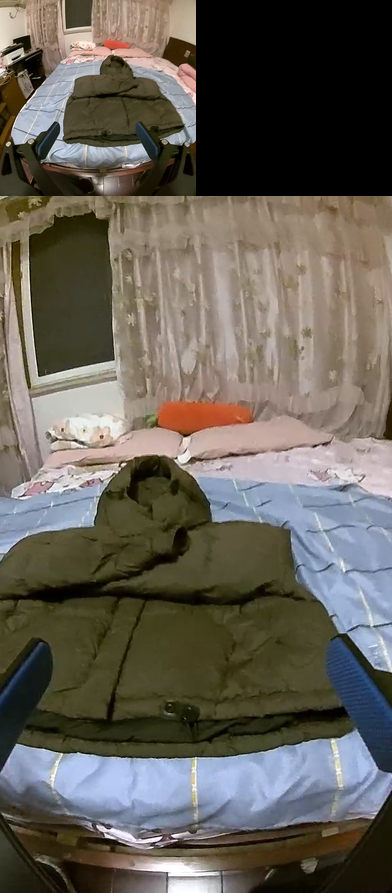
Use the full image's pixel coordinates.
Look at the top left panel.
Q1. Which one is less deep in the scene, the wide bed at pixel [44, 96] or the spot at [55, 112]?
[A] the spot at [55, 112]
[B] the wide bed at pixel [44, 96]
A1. [A]

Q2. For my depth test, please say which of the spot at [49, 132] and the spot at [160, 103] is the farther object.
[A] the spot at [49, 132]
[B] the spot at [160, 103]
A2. [B]

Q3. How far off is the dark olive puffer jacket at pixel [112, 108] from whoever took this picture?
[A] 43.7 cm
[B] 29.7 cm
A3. [A]

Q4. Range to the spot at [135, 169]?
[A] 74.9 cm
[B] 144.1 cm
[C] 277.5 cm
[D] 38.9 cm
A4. [D]

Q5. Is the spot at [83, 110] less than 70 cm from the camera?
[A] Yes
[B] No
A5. [A]

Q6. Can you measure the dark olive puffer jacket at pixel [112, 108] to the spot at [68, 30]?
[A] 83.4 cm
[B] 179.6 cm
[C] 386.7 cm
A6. [B]

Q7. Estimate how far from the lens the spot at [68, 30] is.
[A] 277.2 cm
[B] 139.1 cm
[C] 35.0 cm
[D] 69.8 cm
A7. [B]

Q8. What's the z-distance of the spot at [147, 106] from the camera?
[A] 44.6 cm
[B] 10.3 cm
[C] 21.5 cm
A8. [A]

